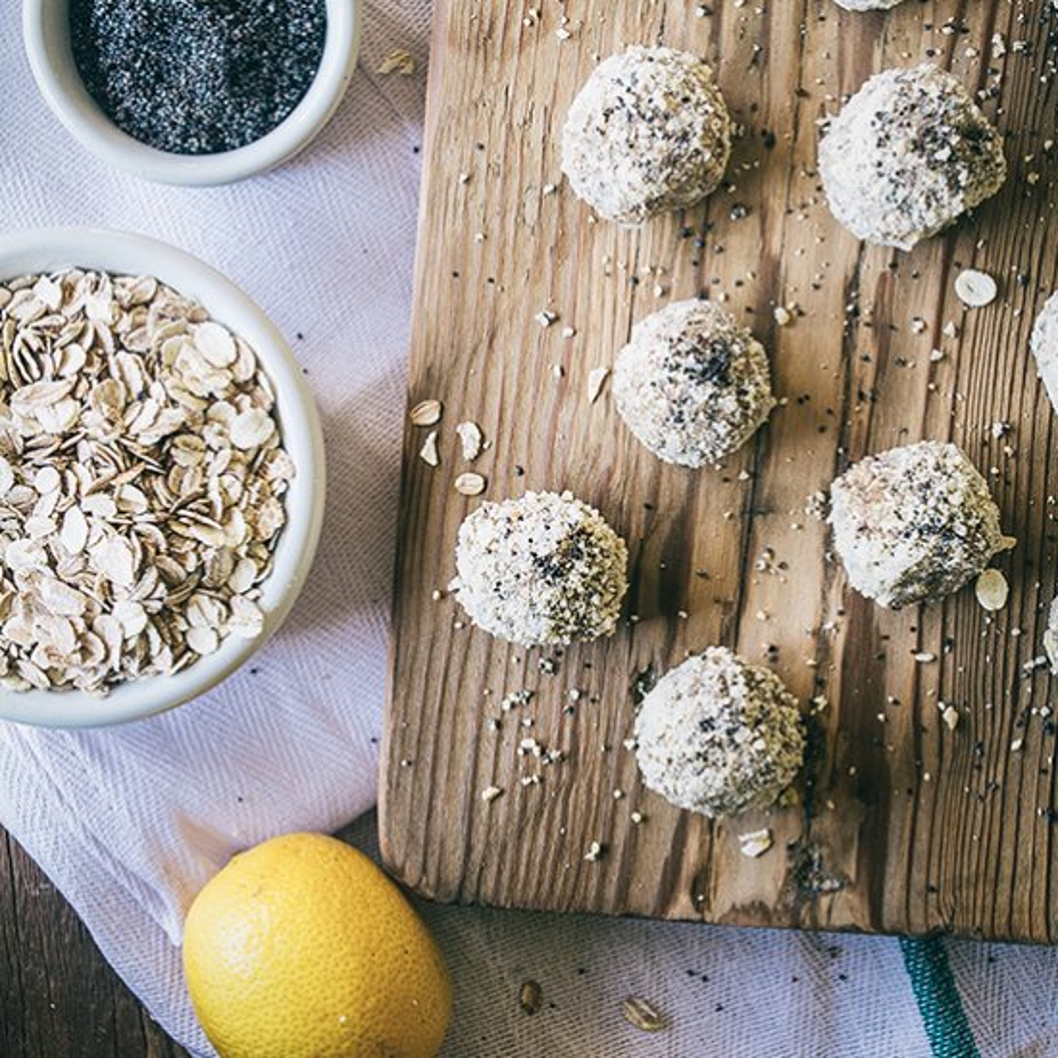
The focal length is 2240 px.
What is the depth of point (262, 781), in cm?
51.9
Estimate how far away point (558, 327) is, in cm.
49.6
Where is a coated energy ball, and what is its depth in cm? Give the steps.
Position in the image: (908, 156)
Opposite edges: (833, 214), (976, 104)
Size in pixels = √((976 − 833)² + (214 − 104)²) = 180 px
True size ≈ 3.8 cm
Distance from the camera = focal length × true size ÷ size in pixels = 2240 × 3.8 ÷ 180 = 47.3 cm
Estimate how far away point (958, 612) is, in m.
0.495
